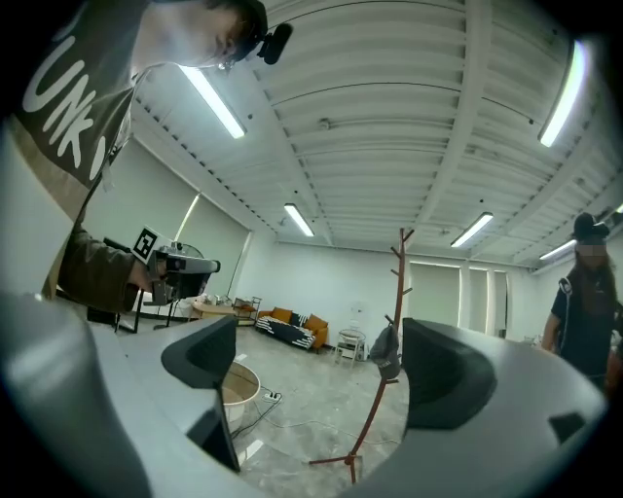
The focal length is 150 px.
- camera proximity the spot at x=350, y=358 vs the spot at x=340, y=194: spot at x=340, y=194
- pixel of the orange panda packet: No orange panda packet in view.
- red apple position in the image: Red apple not visible.
